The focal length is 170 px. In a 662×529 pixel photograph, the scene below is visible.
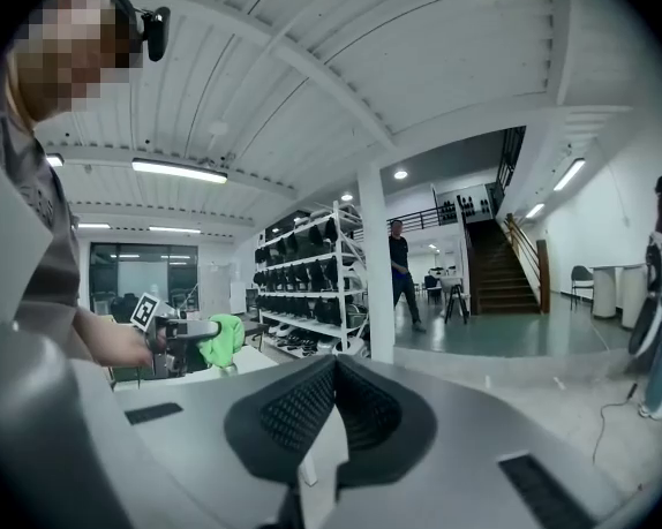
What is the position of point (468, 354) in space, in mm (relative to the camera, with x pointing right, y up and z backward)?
(1420, -928, -1378)

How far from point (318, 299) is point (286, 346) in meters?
1.12

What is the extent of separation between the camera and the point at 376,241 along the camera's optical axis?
202.9cm

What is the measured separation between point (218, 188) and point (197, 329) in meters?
3.35

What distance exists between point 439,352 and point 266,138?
3175mm

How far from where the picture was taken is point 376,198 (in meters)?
2.10

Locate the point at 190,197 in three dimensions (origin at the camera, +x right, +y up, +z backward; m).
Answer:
(-2.706, 1.299, -2.750)

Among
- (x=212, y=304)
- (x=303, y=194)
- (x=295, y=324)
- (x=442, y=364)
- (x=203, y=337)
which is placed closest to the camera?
(x=203, y=337)

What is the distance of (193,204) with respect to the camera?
9.865 ft

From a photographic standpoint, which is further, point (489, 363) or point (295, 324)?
point (295, 324)

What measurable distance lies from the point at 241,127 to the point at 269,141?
1.260ft

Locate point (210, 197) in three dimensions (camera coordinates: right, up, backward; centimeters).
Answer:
(-234.2, 130.5, -290.7)

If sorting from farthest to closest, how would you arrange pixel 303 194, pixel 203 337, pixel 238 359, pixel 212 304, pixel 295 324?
pixel 212 304, pixel 303 194, pixel 295 324, pixel 238 359, pixel 203 337

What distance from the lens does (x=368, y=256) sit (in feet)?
6.79

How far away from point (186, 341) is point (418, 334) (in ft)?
8.60

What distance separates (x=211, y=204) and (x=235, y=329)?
13.111ft

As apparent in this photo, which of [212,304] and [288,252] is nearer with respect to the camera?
[288,252]

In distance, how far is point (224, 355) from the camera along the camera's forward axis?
0.24m

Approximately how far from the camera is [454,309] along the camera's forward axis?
9.424ft

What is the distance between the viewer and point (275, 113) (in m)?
1.45

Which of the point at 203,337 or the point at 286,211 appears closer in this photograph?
the point at 203,337

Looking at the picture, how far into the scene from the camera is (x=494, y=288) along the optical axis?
9.166ft

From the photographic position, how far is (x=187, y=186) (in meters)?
2.37
